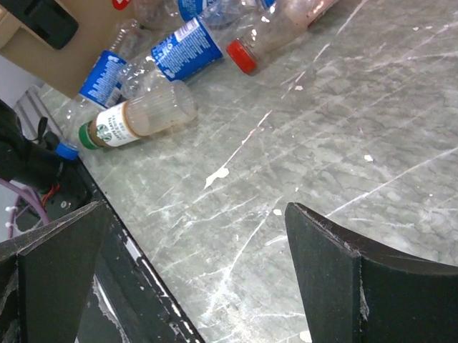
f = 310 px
TCP advance needed to reach the blue-capped bottle at pixel (x=192, y=46) - 28.3 cm
sideways move to the blue-capped bottle at pixel (x=192, y=46) - left 1.4 cm
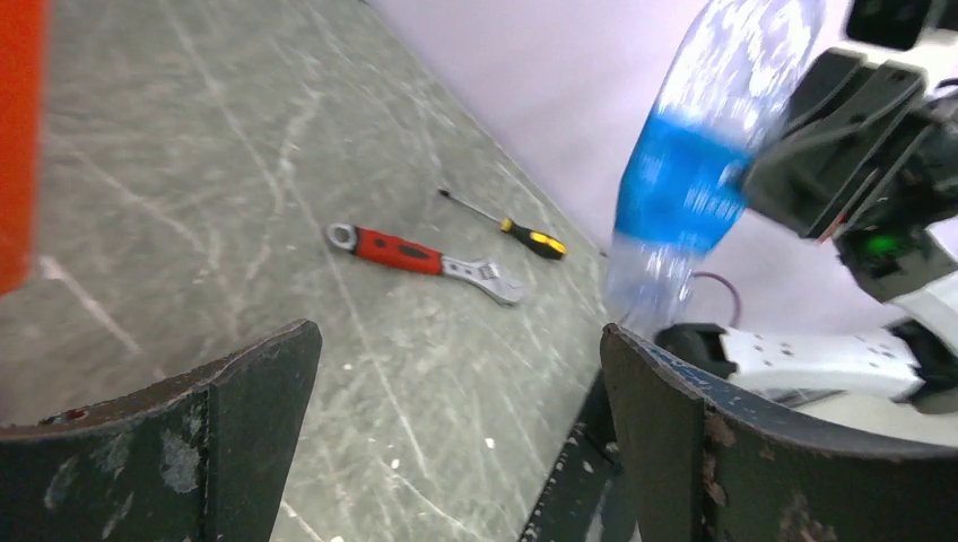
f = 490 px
TCP advance needed to reach the bottle at pixel (x=716, y=117) - 12.0 cm
sideways move to the bottle at pixel (x=716, y=117) - right 11.7 cm
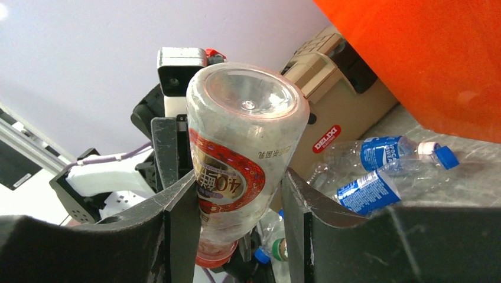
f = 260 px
TCP advance needed to reach the bottle at pixel (x=385, y=187) - 10.9 cm
sideways move to the bottle at pixel (x=385, y=187) - right 19.8 cm
